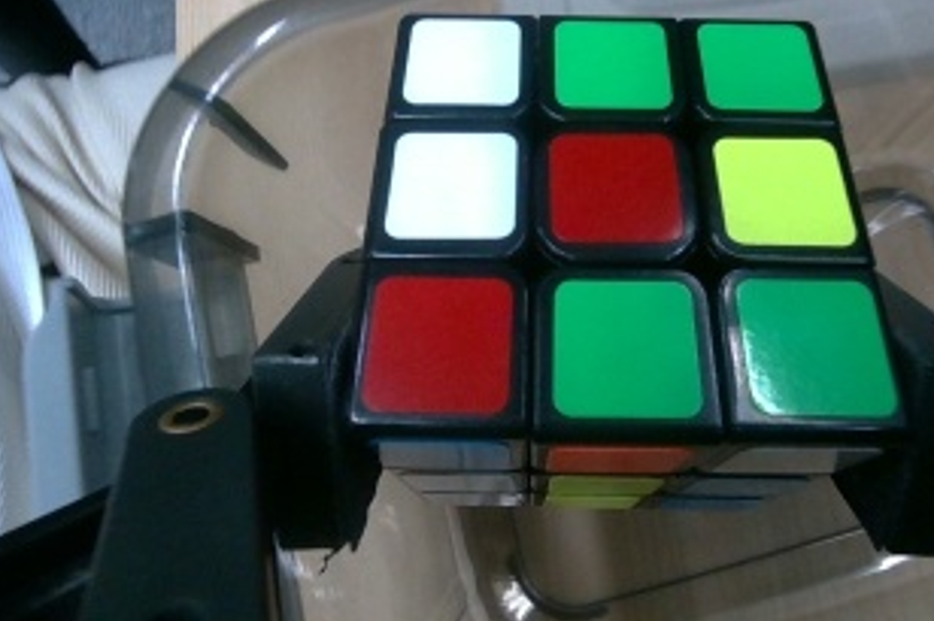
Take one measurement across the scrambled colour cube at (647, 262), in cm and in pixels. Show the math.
Physical span ~ 5.9 cm
Opposite edges: (368, 262), (871, 262)
Span in pixels = 871 - 368 = 503 px
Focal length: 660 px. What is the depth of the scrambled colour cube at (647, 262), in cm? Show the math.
Depth = focal length * physical span / span in pixels = 660 * 5.9 / 503 = 7.7 cm
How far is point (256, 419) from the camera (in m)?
0.068
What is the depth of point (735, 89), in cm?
8.9
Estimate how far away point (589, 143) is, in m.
0.086
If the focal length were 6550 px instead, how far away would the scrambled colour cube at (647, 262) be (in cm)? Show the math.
Depth = focal length * physical span / span in pixels = 6550 * 5.9 / 503 = 76.8 cm
